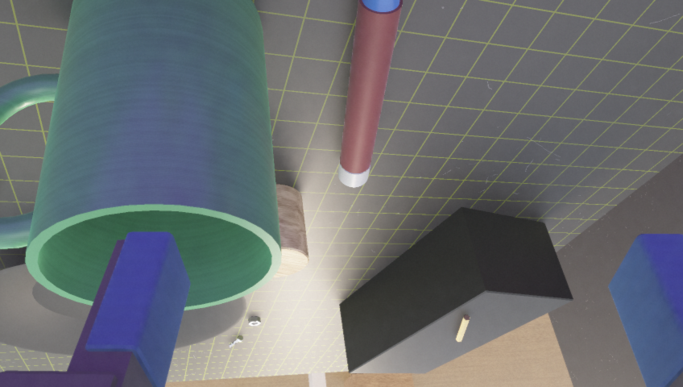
1. Does the mug at (154, 146) or the marker at (367, 85) sit farther from the camera?
The marker.
2. Estimate depth: the box at (449, 287). Round it.
About 37 cm.
3. the spot at (381, 75) further than 60 cm from cam
No.
4. What is the direct line distance between the bolt at (237, 340) and the box at (449, 287)? Round it.
About 25 cm.
5. Depth reading at the nut at (254, 320)? Round it.
About 49 cm.
6. Range to the bolt at (237, 340)? Round it.
About 53 cm.
7. Which is nearer to the camera, would you say: the spot at (352, 101) or the spot at (53, 266)?
The spot at (53, 266).
8. Given 7 cm, is the spot at (124, 122) nearer the camera than that?
No.
